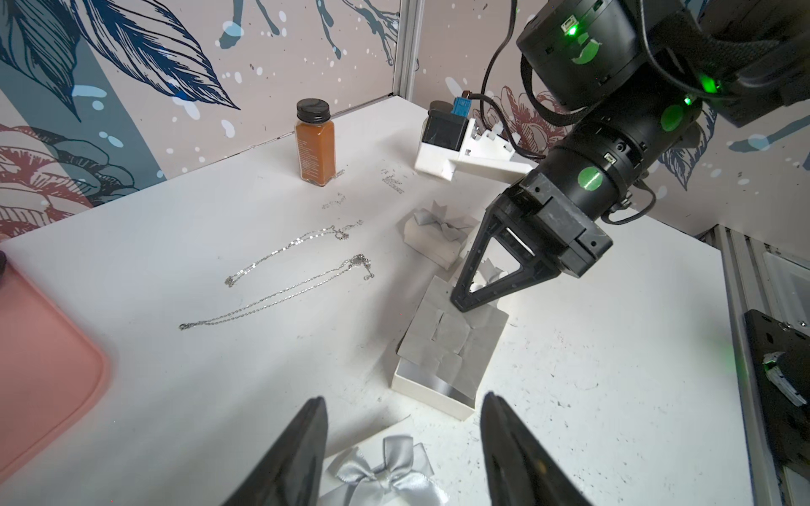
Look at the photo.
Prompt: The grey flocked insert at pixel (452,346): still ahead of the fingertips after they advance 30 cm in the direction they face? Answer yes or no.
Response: no

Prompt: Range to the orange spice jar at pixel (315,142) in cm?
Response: 38.6

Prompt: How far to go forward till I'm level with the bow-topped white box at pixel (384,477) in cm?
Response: 3.9

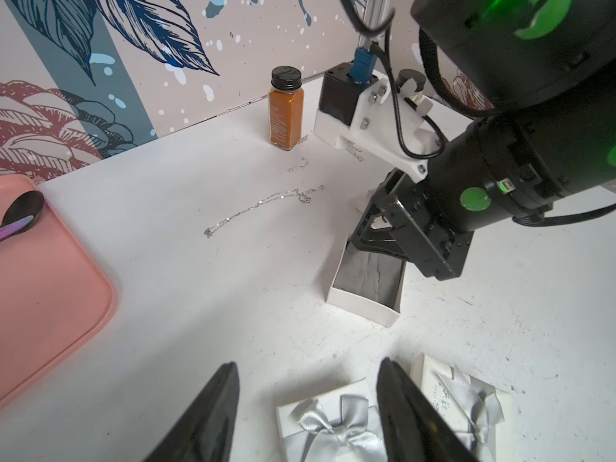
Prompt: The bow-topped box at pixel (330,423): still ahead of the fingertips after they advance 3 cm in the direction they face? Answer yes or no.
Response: yes

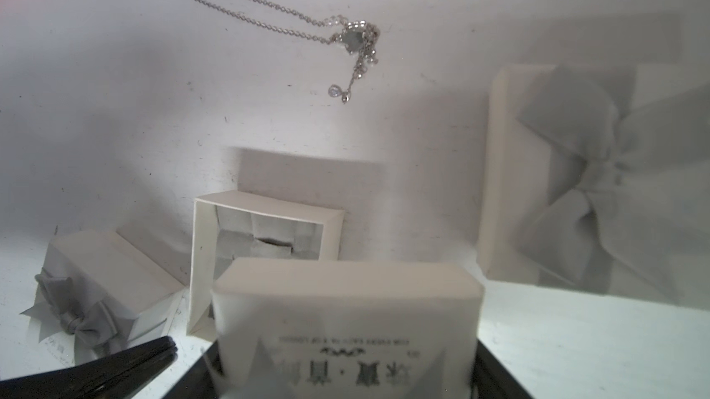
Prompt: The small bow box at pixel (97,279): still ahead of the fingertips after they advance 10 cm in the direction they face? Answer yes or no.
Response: no

